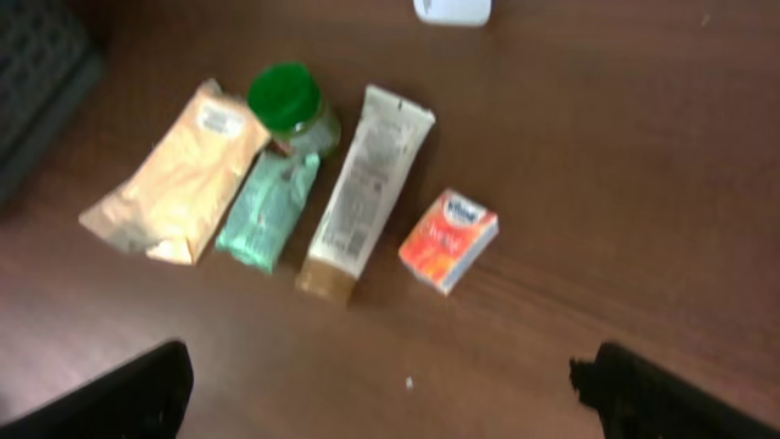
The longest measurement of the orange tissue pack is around 7.8 cm.
